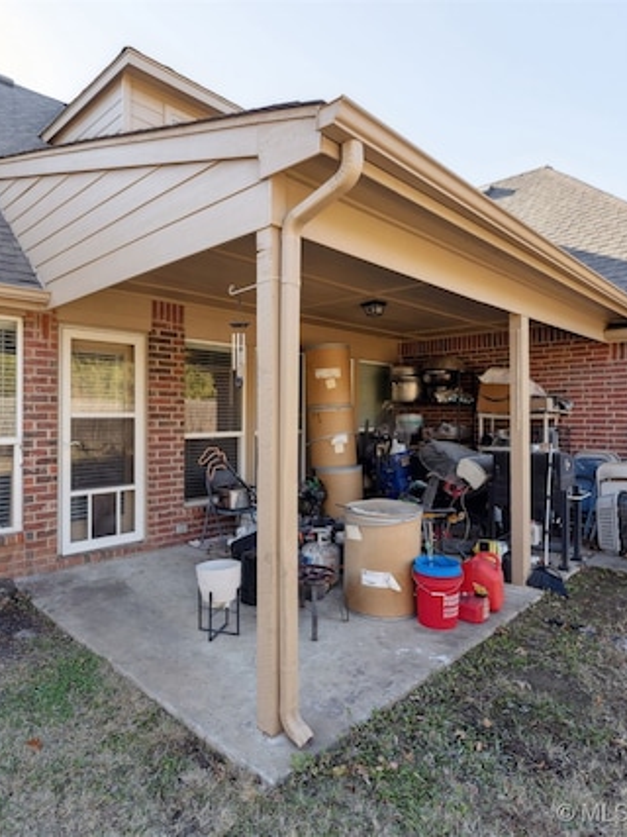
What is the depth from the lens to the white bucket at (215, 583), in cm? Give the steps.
Edges: (219, 558), (219, 608)
Physical span across the line of sight ≈ 31.1 cm
Apparent span = 608 - 558 = 50 px
Focal length ≈ 520 px
Distance from the camera = focal length × physical span / apparent span = 520 × 31.1 / 50 = 323.4 cm
